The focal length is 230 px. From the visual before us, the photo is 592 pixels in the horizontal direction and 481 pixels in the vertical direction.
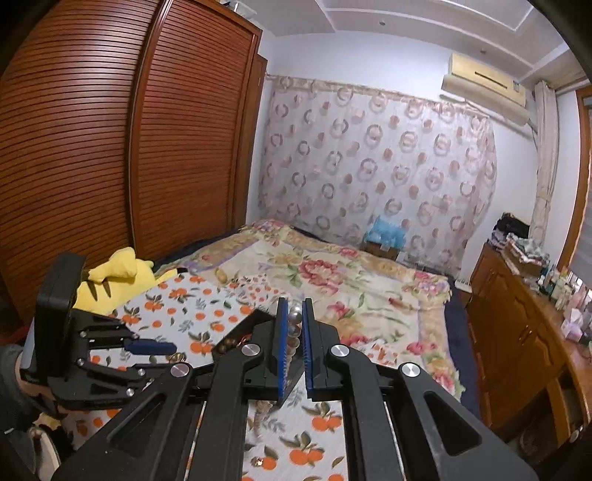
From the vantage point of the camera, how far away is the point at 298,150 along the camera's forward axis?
6.947 ft

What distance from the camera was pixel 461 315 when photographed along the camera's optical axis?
972 millimetres

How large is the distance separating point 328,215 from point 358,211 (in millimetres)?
307

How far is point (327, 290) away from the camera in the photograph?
108.2cm

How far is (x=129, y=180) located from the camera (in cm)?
73.6

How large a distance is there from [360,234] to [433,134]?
1203mm

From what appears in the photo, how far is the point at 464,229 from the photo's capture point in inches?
64.77

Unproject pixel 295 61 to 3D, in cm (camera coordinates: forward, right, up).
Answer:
(177.7, 0.7, 196.1)

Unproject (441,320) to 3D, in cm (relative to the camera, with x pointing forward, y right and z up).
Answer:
(93.8, 73.9, -35.9)

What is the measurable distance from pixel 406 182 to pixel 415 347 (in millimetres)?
1544

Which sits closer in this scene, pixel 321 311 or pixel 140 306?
pixel 140 306

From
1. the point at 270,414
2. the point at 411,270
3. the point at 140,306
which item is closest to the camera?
the point at 270,414

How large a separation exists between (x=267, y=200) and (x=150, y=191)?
165.6 centimetres

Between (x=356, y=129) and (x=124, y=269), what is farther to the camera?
(x=356, y=129)

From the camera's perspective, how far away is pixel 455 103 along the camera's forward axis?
132.4 centimetres

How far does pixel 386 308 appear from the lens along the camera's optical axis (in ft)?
3.285

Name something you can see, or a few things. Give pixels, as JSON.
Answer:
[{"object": "pearl necklace", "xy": [294, 317]}]

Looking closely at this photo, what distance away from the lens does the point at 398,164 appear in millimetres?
1798
